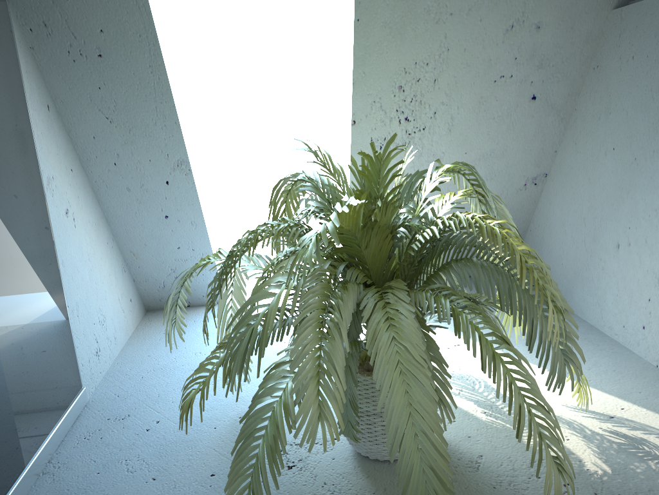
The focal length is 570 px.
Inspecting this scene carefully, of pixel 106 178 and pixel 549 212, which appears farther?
pixel 549 212

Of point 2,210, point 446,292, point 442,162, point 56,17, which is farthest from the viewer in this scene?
point 442,162

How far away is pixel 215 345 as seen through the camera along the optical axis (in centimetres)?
251

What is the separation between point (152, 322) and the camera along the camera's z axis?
2.87m

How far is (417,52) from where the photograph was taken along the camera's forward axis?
6.81 feet

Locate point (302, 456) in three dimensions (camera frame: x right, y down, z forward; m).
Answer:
(-0.08, 0.60, 1.64)

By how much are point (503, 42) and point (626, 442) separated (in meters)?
1.40

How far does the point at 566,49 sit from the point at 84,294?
204 centimetres

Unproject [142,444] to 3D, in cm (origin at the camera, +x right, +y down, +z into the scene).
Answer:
(-58, 61, 177)

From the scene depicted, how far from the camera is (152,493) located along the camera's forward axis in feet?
5.02

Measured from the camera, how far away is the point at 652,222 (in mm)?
1934

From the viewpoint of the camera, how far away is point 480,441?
1.64 m

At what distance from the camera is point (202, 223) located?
8.55ft

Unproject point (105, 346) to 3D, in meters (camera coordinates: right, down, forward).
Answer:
(-0.92, 0.41, 2.34)

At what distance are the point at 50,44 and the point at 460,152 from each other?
1.62 m

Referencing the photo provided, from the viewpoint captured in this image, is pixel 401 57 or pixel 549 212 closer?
pixel 401 57

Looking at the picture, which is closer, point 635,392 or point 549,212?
point 635,392

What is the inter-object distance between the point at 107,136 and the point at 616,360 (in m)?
2.07

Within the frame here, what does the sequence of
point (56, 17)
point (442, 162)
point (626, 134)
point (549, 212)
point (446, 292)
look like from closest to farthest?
point (446, 292) < point (56, 17) < point (626, 134) < point (442, 162) < point (549, 212)

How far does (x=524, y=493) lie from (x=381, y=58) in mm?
1483

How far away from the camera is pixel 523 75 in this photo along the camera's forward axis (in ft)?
7.24

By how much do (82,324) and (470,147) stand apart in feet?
5.64

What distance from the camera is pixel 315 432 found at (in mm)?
1120
